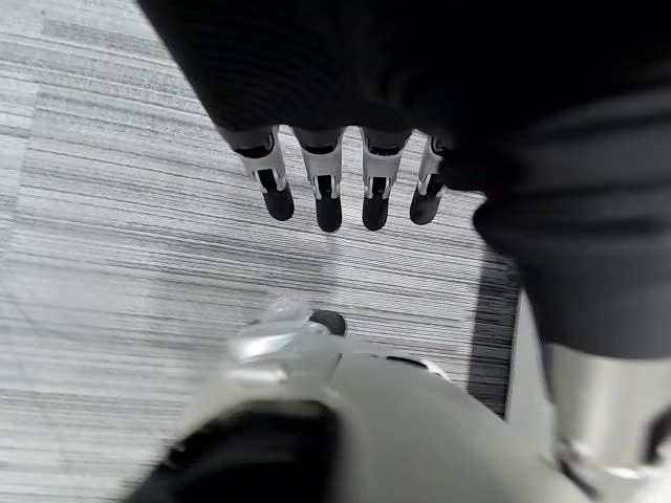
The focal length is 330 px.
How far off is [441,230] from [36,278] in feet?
2.213

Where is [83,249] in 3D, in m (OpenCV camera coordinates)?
(-0.410, -0.032, 0.520)

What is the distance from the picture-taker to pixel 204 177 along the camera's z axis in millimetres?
543

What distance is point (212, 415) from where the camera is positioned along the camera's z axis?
165mm

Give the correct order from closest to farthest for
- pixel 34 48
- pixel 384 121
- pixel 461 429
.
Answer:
1. pixel 384 121
2. pixel 461 429
3. pixel 34 48

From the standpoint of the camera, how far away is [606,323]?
63mm

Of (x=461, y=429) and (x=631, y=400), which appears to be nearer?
(x=631, y=400)

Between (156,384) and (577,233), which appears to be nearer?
(577,233)

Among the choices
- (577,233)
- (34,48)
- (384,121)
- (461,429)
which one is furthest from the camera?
(34,48)

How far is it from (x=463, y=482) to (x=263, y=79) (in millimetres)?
131

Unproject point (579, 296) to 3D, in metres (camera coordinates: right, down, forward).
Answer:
(0.045, 0.005, 0.063)

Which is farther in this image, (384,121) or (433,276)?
(433,276)

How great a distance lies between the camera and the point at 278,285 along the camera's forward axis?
56.4 cm

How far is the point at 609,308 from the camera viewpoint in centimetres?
6.1

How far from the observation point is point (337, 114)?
0.081 metres

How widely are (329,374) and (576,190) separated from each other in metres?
0.157

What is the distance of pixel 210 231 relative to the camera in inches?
21.52

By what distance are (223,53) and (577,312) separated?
0.286 feet

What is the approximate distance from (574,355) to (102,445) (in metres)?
0.690

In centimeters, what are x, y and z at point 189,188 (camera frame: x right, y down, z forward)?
(-25.2, -13.5, 54.0)

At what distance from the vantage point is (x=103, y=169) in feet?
1.712

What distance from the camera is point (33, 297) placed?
1.677 feet
